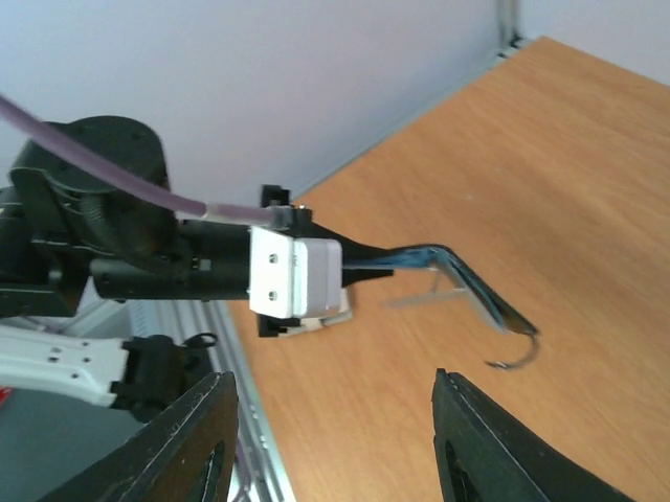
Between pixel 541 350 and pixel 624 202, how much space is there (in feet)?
0.714

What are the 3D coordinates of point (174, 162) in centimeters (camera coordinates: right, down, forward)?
(-25.3, -13.7, 65.8)

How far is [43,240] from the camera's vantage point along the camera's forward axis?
0.753ft

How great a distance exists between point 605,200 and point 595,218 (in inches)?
1.17

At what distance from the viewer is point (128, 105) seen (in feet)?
1.878

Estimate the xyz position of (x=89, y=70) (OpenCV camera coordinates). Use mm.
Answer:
(-312, -229, 524)

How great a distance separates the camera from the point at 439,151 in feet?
2.148

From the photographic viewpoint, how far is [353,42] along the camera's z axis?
0.653 m

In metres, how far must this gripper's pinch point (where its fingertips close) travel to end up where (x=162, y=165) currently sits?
0.165

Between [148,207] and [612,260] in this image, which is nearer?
[148,207]

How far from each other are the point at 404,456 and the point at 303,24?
1.935ft

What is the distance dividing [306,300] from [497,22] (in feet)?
2.489

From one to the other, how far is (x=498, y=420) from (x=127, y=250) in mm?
215

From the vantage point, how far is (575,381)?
41.5cm

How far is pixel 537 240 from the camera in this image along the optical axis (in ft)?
1.679

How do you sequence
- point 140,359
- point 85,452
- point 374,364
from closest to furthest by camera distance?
point 140,359
point 374,364
point 85,452

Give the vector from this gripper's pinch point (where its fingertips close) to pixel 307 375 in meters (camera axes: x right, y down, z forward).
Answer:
(-0.033, 0.131, 0.436)

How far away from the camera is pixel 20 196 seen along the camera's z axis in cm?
20.7

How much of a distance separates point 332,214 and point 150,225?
456mm

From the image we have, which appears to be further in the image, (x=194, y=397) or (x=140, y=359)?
(x=140, y=359)

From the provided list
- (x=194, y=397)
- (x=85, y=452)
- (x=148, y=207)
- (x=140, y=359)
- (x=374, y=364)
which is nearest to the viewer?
(x=194, y=397)

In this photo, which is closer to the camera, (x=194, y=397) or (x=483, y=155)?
(x=194, y=397)

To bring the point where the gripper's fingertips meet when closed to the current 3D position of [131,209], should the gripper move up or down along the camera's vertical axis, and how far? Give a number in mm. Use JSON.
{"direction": "up", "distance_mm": 53}

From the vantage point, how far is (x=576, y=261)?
0.479m

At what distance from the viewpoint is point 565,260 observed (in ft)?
1.589

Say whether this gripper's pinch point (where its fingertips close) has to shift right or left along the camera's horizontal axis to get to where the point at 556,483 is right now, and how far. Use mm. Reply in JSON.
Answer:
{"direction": "right", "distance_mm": 27}

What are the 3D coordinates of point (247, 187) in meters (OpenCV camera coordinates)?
(-0.153, -0.109, 0.747)
